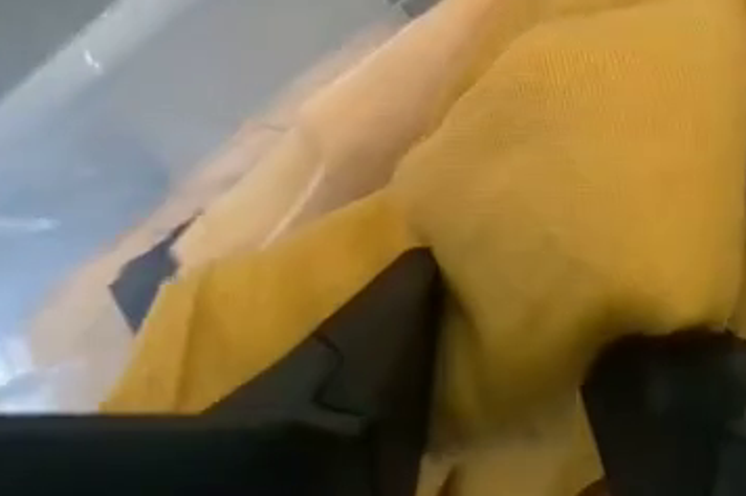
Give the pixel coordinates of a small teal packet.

No small teal packet visible

